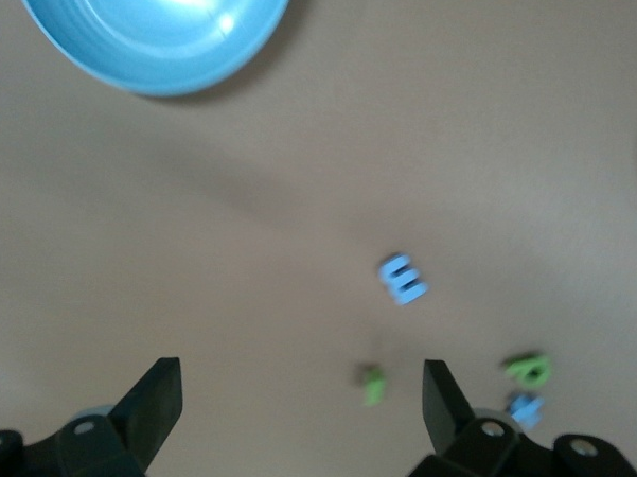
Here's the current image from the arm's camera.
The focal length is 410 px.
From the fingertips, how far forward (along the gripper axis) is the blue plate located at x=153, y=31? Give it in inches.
5.7
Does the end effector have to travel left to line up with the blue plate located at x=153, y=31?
Yes
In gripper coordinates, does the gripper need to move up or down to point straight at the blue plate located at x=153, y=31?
up
